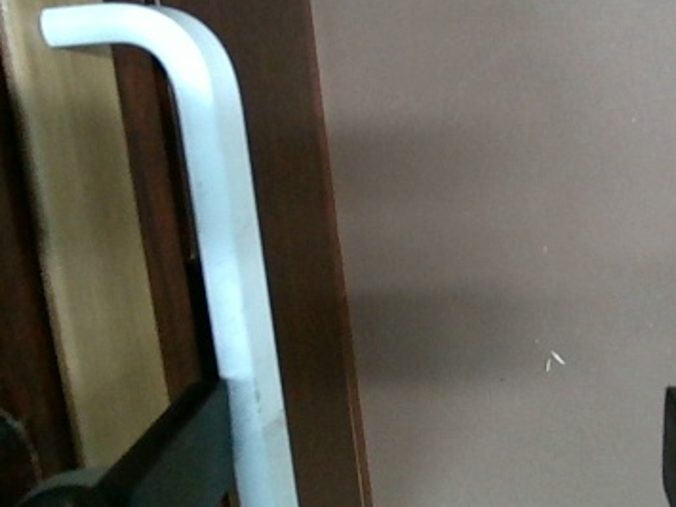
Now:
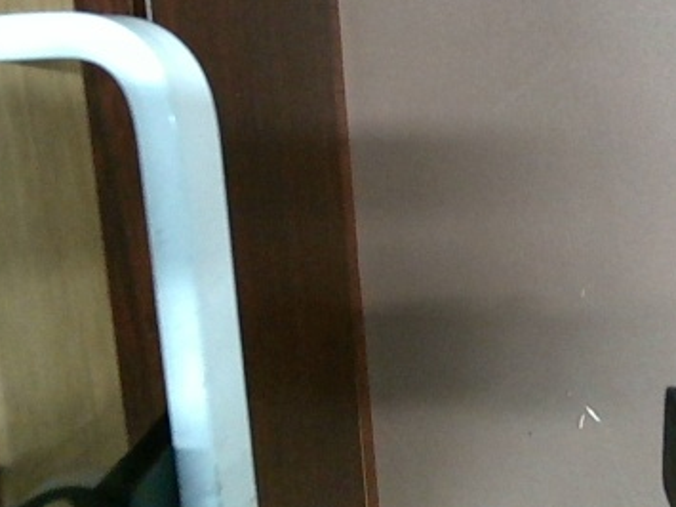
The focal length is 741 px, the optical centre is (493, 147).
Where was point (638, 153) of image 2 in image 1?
[589, 121]
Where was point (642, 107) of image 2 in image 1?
[591, 80]
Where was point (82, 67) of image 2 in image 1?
[111, 54]
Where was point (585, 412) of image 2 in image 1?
[551, 356]
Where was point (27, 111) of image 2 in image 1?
[74, 91]
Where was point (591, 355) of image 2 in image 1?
[554, 306]
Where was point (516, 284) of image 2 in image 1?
[484, 246]
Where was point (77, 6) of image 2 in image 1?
out of view
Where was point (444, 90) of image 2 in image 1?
[411, 71]
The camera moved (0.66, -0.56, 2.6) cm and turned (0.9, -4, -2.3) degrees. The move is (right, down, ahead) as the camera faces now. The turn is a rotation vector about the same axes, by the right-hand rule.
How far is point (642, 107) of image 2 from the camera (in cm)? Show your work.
In image 1: (591, 80)
Lens distortion: small
Without the rotation = (591, 80) rotated by (-0.9, 4, 2.3) degrees = (646, 96)
Shift in y = 96 - 107 = -11 px
Pixels from centre = 96 - 147 = -51 px
Depth = (focal length * move down - pixels from centre * move ahead) / shift = (741 * (-0.56) - (-51) * 2.6) / (-11) = (-414.96 - (-132.6)) / (-11) = -282.36 / (-11) = 25.7 cm
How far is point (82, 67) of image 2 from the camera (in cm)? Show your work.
In image 1: (111, 54)
Lens distortion: small
Without the rotation = (111, 54) rotated by (-0.9, 4, 2.3) degrees = (179, 55)
Shift in x = 179 - 82 = 97 px
Pixels from centre = 179 - 493 = -314 px
Depth = (focal length * move right - pixels from centre * move ahead) / shift = (741 * 0.66 - (-314) * 2.6) / 97 = (489.06 - (-816.4)) / 97 = 1305.46 / 97 = 13.5 cm
